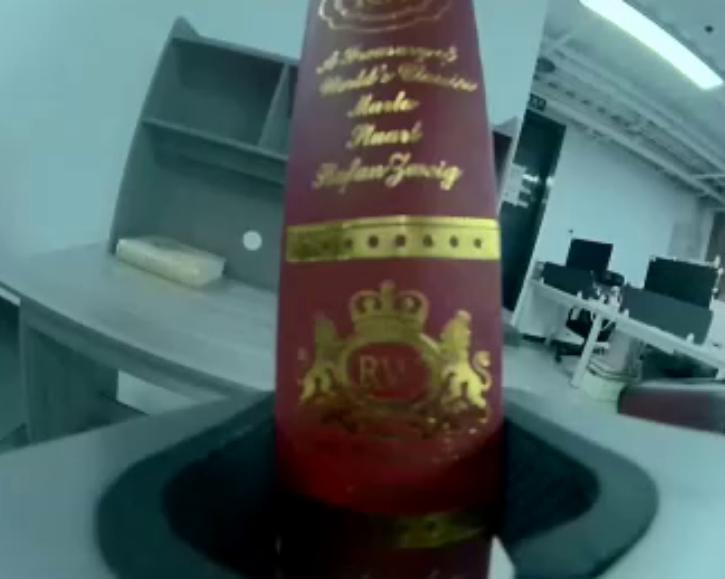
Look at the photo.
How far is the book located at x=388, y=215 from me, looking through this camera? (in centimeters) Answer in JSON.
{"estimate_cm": 7.2}

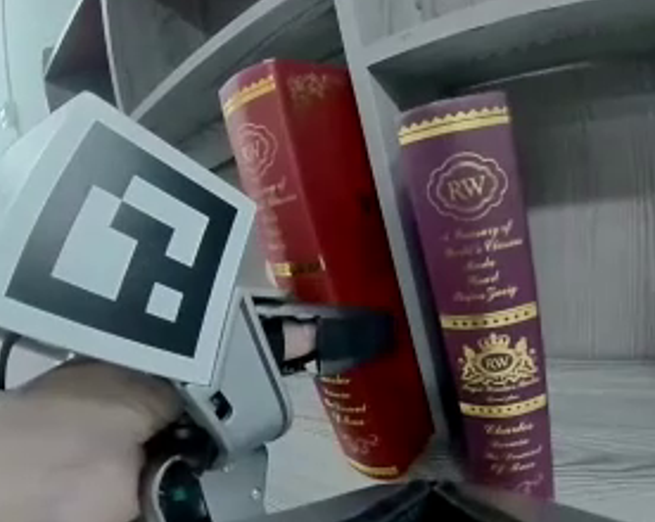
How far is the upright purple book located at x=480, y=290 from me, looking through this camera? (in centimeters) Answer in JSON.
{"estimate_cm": 12.8}

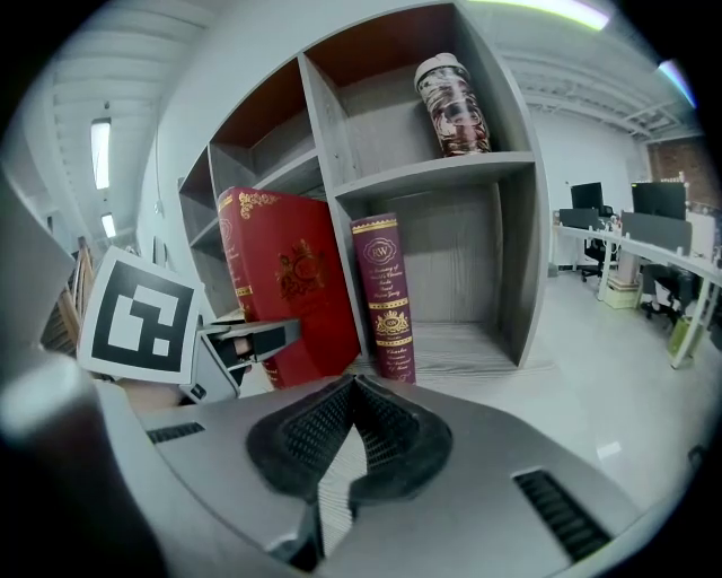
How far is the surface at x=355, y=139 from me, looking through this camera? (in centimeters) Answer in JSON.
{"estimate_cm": 26.6}

